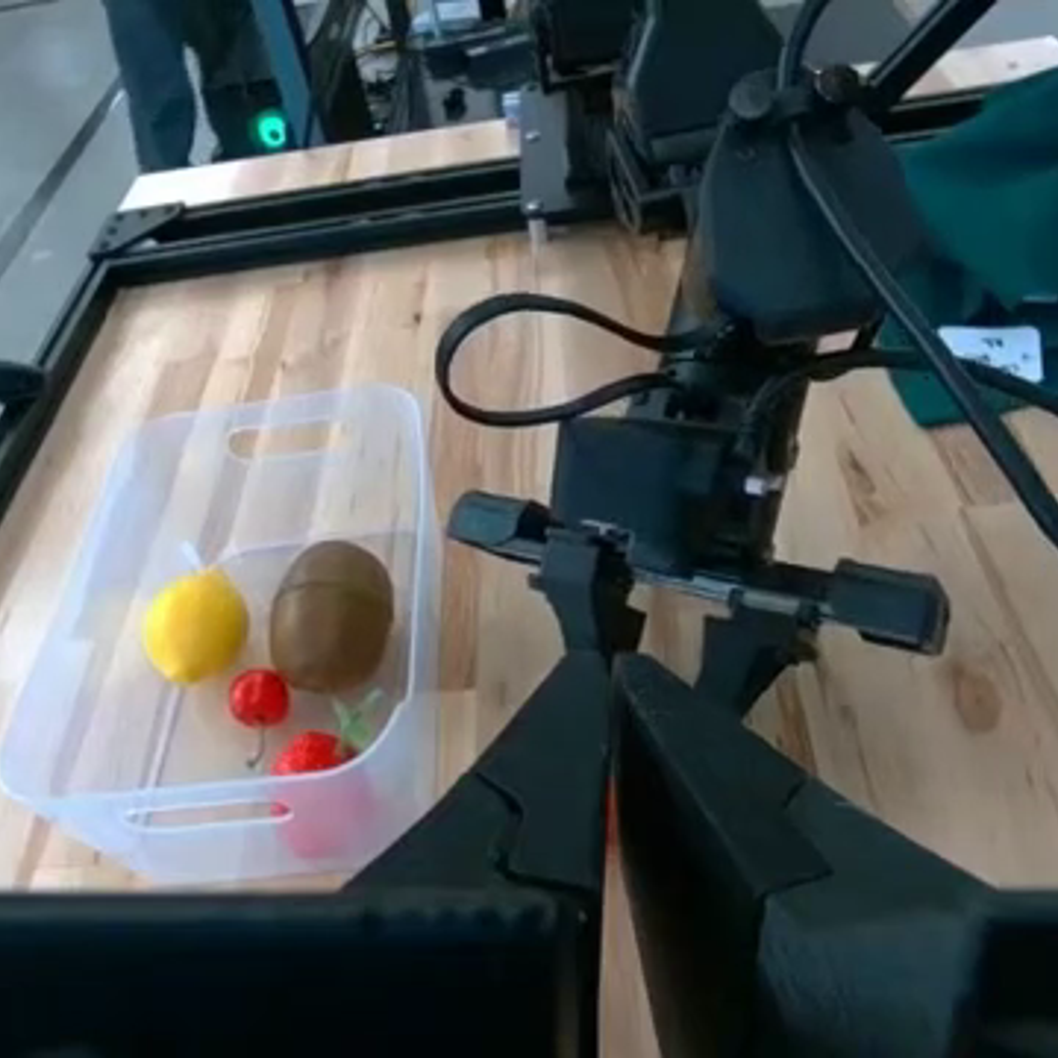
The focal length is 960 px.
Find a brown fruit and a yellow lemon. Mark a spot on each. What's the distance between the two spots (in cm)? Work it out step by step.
Brown fruit: at (333, 612), depth ≈ 39.9 cm
Yellow lemon: at (195, 624), depth ≈ 42.3 cm
Offset in the image plane ≈ 6.7 cm
Depth offset = 42.3 − 39.9 = 2.4 cm
Total distance = √(offset in the image plane² + depth offset²) = √(6.7² + 2.4²) = 7.1 cm
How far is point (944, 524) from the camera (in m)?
0.435
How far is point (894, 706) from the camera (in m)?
0.375
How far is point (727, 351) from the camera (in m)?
0.303
